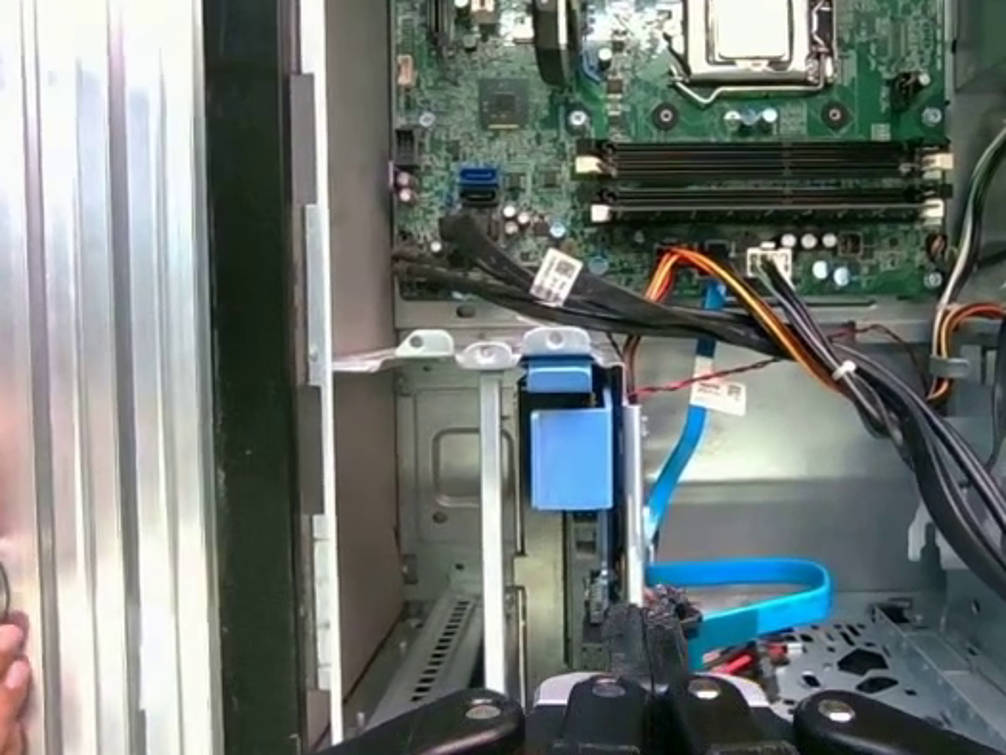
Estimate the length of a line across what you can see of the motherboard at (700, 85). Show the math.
Real size ≈ 24.3 cm
Edge pixels: (393, 85), (943, 85)
Size in pixels = 943 - 393 = 550 px
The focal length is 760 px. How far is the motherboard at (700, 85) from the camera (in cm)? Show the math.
Depth = focal length * real size / size in pixels = 760 * 24.3 / 550 = 33.6 cm
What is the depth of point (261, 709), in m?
0.18
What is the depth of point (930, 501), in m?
0.24
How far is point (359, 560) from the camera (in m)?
0.28
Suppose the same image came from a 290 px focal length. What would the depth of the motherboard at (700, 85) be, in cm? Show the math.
Depth = focal length * real size / size in pixels = 290 * 24.3 / 550 = 12.8 cm
